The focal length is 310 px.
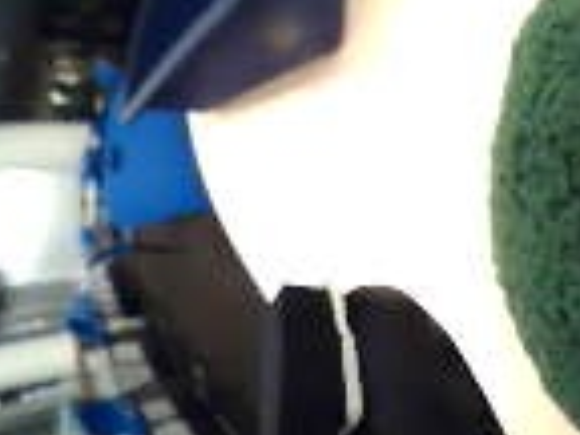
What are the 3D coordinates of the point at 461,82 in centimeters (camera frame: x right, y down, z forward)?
(8.5, -7.1, 13.7)

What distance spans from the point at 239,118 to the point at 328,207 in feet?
0.44

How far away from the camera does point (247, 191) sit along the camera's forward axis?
0.909 feet

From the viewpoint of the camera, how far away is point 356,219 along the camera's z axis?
191 millimetres

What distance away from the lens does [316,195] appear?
0.709 feet

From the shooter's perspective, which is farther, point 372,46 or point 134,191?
point 134,191

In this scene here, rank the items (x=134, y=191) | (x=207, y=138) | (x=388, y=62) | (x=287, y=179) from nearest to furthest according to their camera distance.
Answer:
(x=388, y=62)
(x=287, y=179)
(x=207, y=138)
(x=134, y=191)

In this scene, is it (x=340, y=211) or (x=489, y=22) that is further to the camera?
(x=340, y=211)

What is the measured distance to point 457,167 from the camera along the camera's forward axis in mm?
143

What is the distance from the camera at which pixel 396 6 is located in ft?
0.53

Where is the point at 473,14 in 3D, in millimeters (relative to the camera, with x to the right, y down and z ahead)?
(91, -109, 128)

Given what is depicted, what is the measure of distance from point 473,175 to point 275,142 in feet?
0.50

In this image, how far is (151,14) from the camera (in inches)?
11.05

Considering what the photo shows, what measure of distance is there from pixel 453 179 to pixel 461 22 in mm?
86

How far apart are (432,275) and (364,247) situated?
0.05 metres

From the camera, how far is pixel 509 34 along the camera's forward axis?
0.12 meters

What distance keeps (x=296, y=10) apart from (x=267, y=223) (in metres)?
0.16

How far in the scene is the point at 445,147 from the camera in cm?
14.7

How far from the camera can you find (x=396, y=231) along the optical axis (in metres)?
0.17

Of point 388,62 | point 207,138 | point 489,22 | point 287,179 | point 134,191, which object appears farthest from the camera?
point 134,191

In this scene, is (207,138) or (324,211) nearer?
(324,211)

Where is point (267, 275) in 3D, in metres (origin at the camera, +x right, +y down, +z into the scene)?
(-0.019, 0.049, 0.263)

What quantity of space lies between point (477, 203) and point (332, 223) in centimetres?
9.5
